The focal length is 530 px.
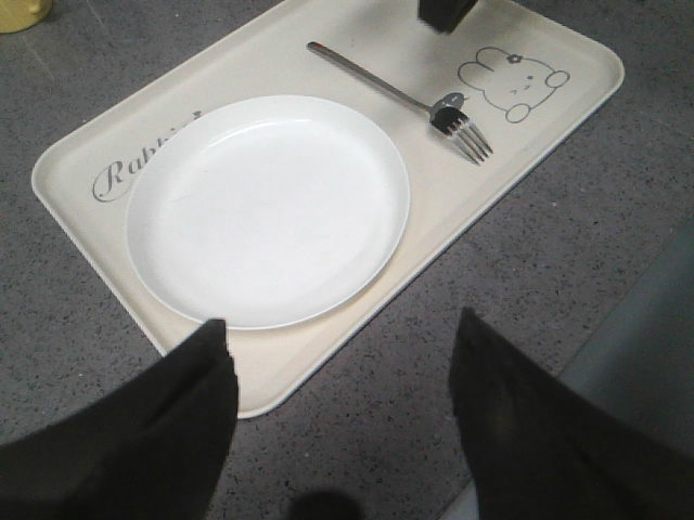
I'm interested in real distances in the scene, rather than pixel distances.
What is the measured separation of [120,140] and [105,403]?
1.217 feet

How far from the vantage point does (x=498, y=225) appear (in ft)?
1.115

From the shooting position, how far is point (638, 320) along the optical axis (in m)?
0.300

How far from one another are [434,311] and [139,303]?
0.181 m

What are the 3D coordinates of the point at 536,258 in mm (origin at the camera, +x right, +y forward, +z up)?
(115, 325, -14)

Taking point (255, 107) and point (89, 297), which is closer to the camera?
point (89, 297)

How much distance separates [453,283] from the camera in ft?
1.054

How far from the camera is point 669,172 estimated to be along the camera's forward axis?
0.350 metres

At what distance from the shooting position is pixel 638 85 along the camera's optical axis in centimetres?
39.3

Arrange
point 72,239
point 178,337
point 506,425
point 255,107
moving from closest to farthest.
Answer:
1. point 506,425
2. point 178,337
3. point 72,239
4. point 255,107

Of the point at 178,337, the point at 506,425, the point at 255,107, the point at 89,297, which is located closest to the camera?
the point at 506,425

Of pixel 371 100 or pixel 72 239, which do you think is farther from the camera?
pixel 371 100

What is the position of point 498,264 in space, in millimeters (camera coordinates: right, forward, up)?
(92, 325, -18)

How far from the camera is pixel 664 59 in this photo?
1.328 ft

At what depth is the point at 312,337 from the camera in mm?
309

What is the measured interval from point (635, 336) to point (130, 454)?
0.964 ft

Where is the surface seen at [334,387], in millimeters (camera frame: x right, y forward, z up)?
(-7, 294, -84)

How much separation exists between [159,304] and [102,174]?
0.124 metres

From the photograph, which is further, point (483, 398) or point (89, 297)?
point (89, 297)

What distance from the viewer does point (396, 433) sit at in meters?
0.278

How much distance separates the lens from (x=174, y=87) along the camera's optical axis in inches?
17.05

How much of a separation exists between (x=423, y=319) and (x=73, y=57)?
1.266 feet

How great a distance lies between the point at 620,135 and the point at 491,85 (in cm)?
9.8
